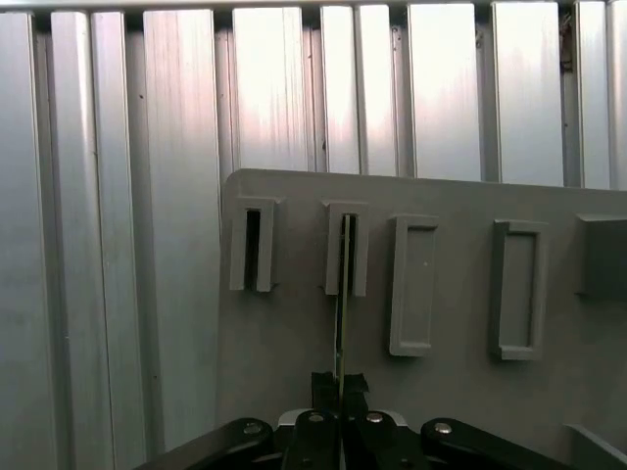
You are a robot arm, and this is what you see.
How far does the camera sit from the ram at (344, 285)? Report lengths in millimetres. Around 146mm
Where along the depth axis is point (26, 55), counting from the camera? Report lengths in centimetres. Around 17.0cm
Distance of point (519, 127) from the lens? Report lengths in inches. Around 7.0in
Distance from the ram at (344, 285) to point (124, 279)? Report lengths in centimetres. Around 10.0cm
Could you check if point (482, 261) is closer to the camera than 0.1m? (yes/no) No
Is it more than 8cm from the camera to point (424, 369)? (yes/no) Yes
